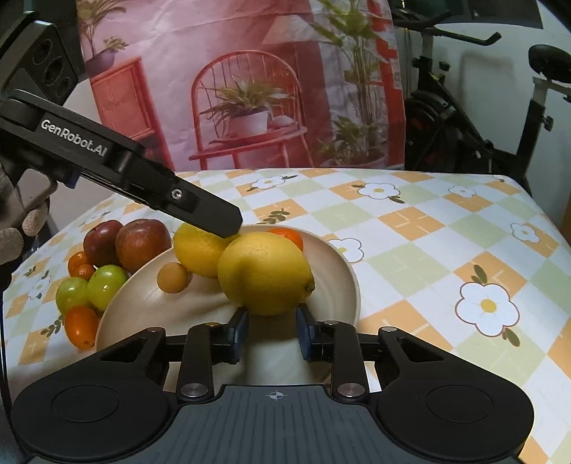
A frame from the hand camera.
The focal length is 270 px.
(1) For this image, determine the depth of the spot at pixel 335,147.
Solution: About 105 cm from the camera.
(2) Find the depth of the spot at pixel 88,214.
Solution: It's about 53 cm away.
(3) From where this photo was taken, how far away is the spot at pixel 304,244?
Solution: Somewhere near 22 cm.
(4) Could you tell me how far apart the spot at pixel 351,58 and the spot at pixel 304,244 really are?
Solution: Just about 105 cm.
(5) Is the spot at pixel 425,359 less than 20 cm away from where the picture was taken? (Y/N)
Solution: Y
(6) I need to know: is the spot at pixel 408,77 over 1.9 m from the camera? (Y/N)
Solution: N
